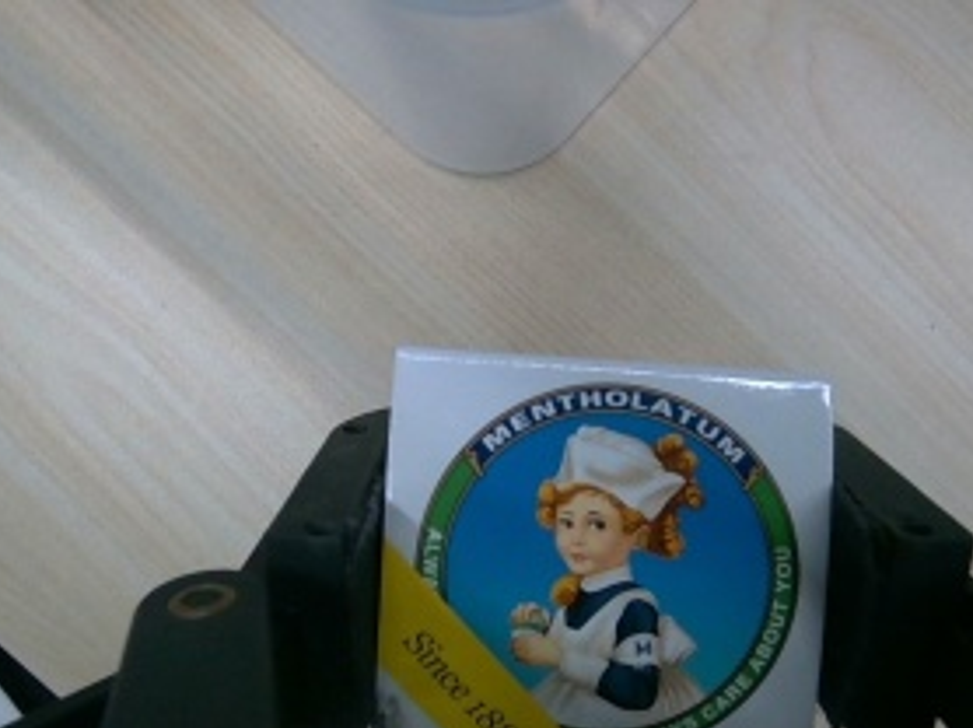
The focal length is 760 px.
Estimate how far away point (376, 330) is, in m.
0.194
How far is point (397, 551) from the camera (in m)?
0.081
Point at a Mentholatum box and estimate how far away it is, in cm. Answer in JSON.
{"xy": [607, 509], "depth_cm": 8.0}
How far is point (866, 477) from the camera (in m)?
0.083
